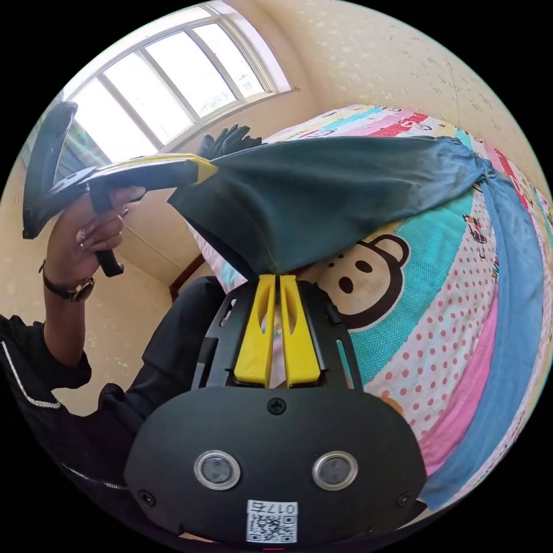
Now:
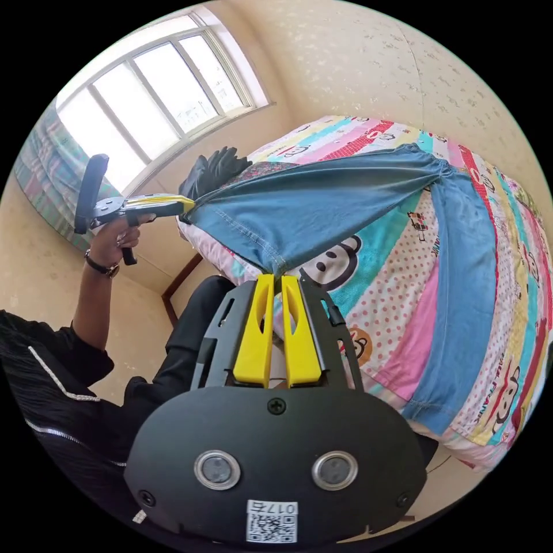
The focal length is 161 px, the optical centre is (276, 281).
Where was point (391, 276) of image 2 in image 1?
[447, 311]
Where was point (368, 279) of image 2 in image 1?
[417, 313]
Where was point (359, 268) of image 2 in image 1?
[405, 293]
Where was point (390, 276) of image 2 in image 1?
[446, 311]
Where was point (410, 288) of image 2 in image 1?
[467, 332]
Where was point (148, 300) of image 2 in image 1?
[154, 291]
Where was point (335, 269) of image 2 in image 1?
[368, 291]
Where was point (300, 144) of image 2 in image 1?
[325, 128]
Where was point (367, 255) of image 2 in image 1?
[417, 273]
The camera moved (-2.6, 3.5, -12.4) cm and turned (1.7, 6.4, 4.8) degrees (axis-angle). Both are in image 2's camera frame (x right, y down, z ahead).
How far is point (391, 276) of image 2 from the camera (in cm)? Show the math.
In image 1: (447, 311)
Lens distortion: too large to triangulate
Depth by eye ≈ 28.2 cm
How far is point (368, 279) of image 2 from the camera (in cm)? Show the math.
In image 1: (417, 313)
Lens distortion: too large to triangulate
Depth by eye ≈ 29.4 cm
